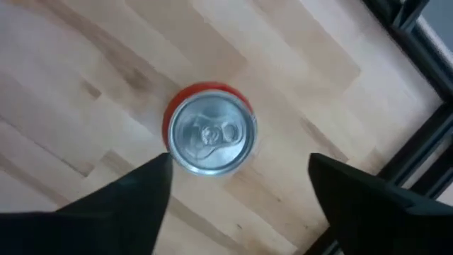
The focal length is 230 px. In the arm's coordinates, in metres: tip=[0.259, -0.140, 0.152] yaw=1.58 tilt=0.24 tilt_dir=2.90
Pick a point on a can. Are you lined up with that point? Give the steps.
Can: at (209, 120)
Where the gripper would land: (238, 147)
Error right in the image ≈ -0.018 m
Error up in the image ≈ 0.018 m
Image right, in the arm's axes = (cos(yaw), sin(yaw)) = (cos(1.58), sin(1.58)) = (-0.009, 1.000)
Image up, in the arm's axes = (-sin(yaw), cos(yaw)) = (-1.000, -0.009)
Move = error right × image right + error up × image up = -0.018 × (-0.009, 1.000) + 0.018 × (-1.000, -0.009) = (-0.018, -0.018) m
Target = tip + move = (0.259, -0.140) + (-0.018, -0.018) = (0.241, -0.158) m
Distance to move = √((-0.018)² + (-0.018)²) = 0.025 m
Lined up (within 0.02 m)? 0.025 ≥ 0.02, so no
